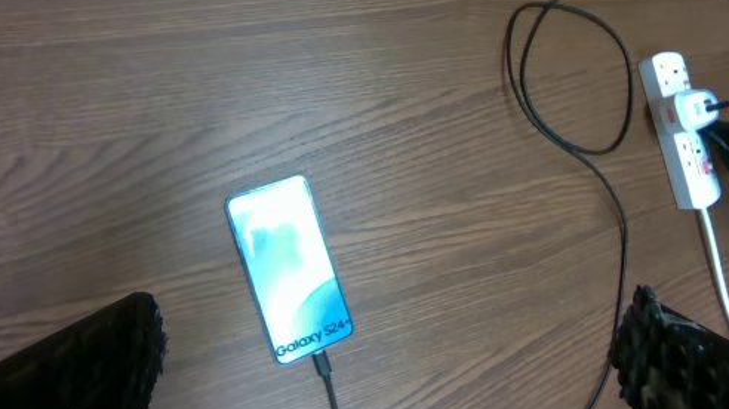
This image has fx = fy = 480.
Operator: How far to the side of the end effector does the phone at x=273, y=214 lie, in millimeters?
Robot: 115 mm to the left
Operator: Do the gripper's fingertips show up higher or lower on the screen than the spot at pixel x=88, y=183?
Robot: Lower
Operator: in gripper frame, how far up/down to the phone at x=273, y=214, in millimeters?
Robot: 174 mm down
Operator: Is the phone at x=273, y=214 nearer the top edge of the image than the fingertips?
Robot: Yes
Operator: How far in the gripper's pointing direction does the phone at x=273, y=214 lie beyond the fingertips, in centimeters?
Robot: Around 30.0 cm
